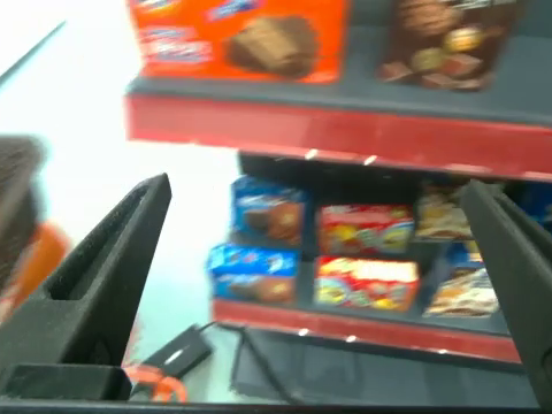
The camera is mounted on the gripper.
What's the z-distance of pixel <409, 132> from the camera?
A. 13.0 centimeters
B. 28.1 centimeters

B

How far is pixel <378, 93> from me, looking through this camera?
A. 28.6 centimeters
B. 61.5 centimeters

A

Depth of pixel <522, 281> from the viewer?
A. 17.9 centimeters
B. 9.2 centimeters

B

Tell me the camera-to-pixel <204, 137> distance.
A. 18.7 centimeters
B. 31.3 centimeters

B

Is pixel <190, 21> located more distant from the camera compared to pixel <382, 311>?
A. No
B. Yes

A

